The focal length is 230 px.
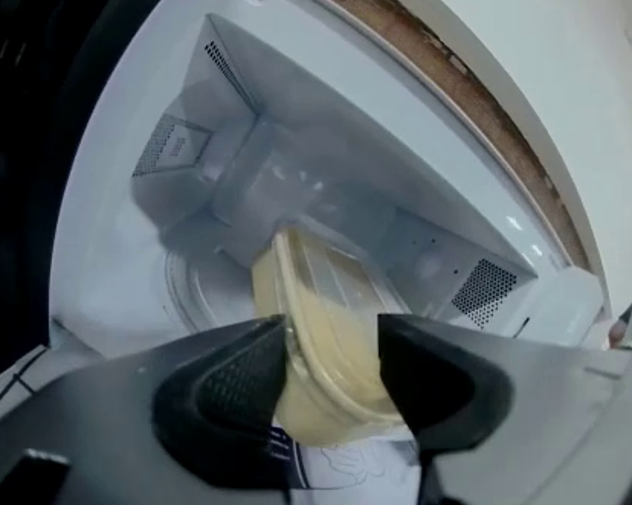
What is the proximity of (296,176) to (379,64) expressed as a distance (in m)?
0.279

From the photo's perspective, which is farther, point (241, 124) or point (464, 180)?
point (241, 124)

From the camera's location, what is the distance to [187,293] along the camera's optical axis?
0.586 ft

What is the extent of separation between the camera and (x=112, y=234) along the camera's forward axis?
127 mm

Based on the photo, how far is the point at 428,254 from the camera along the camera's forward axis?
0.279 meters

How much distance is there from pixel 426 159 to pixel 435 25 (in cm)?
59.6

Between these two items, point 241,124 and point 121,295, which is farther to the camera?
point 241,124

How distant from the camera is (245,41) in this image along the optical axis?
0.072m

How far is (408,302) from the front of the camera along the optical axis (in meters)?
0.274

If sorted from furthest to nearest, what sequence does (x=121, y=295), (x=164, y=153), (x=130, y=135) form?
1. (x=164, y=153)
2. (x=121, y=295)
3. (x=130, y=135)

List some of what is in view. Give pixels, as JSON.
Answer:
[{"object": "glass turntable", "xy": [202, 287]}]

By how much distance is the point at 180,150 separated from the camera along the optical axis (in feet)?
0.653

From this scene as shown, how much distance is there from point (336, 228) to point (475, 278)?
0.750ft

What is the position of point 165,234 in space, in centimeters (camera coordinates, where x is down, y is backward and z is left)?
(-1.3, -21.0, 15.1)

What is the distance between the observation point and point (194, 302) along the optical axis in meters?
0.175

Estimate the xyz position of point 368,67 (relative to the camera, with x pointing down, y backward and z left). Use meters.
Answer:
(-0.078, -0.076, -0.022)

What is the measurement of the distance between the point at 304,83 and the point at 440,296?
0.243 meters

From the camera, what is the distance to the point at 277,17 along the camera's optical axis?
63 millimetres
